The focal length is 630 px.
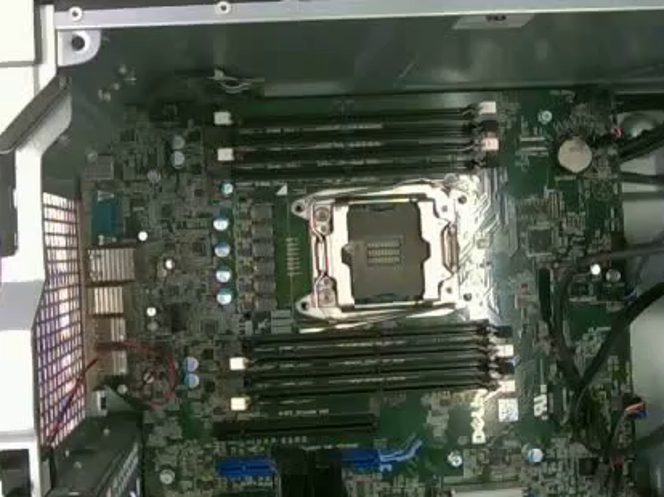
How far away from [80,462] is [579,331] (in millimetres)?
279

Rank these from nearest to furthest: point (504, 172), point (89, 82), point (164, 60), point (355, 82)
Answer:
point (89, 82)
point (164, 60)
point (355, 82)
point (504, 172)

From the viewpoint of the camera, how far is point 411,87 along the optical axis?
0.359 m

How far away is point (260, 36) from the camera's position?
0.770 ft

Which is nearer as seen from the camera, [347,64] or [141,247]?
[347,64]

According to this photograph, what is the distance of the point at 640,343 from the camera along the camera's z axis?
39.8cm

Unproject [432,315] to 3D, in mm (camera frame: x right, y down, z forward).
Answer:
(57, 38, 368)

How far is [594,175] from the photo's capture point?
382 mm

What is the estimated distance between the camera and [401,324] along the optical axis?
1.202ft

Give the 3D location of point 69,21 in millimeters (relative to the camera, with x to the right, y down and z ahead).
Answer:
(-89, -77, 205)

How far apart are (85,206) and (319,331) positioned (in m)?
0.147

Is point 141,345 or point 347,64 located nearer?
point 347,64

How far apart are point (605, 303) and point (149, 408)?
269 millimetres

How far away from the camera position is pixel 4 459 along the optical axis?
0.657ft

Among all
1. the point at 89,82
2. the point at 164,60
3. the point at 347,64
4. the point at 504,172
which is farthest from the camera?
the point at 504,172

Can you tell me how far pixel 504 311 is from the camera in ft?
1.228

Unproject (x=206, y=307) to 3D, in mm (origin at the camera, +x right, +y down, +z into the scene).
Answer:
(-72, 33, 356)

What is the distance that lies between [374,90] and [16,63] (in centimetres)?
20.7

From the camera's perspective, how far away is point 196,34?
0.736 ft

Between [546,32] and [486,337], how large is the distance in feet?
0.567

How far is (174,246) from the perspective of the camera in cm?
35.4

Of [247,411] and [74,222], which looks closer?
[74,222]

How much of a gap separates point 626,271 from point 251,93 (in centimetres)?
24.1
